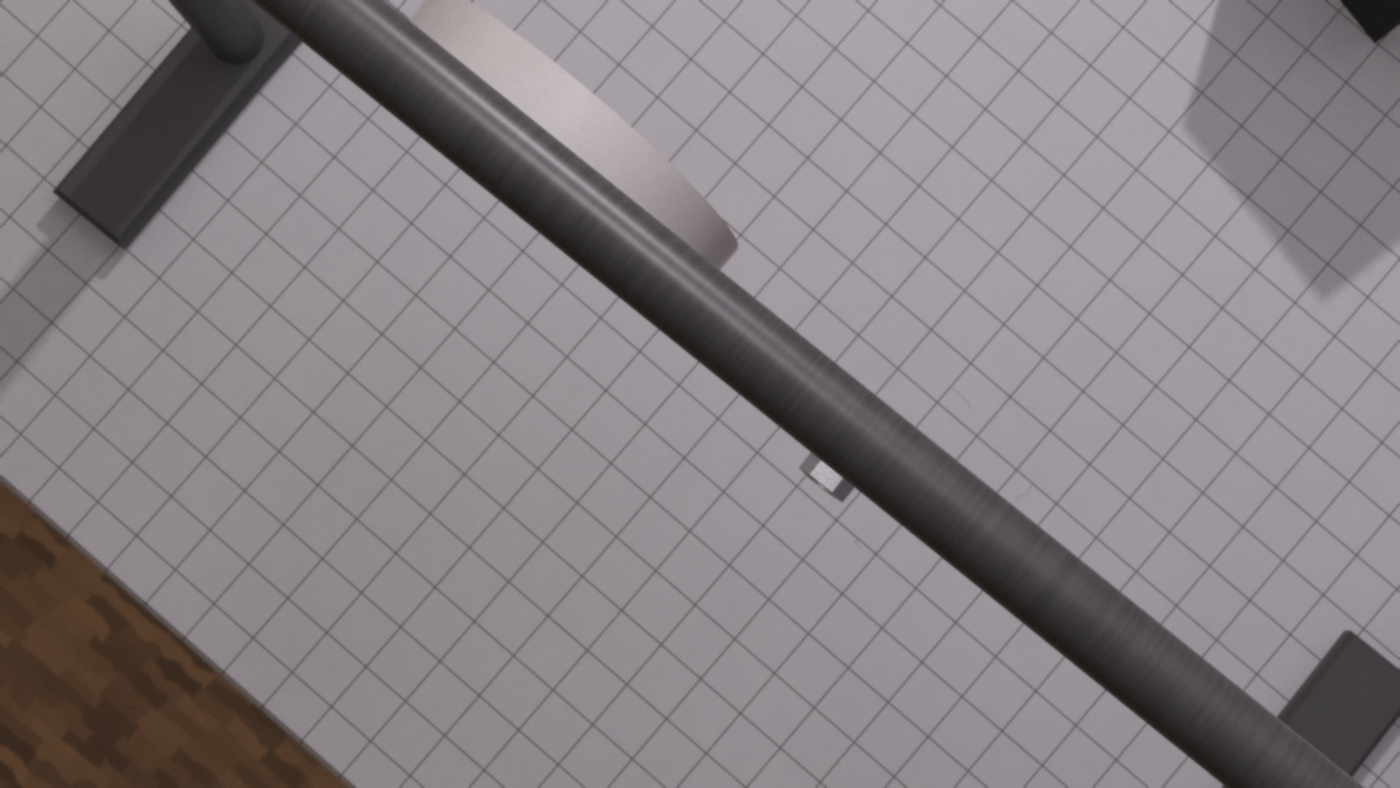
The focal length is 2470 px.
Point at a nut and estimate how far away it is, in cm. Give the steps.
Pixel: (826, 477)
Opposite edges: (804, 460), (847, 495)
Span in the image = √((847 - 804)² + (495 - 460)²) = 55 px
True span ≈ 1.5 cm
Distance = focal length · true span / span in the image = 2470 · 1.5 / 55 = 67.4 cm
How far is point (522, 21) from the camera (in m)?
0.853
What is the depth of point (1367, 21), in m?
0.844
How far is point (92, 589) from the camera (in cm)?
151.0
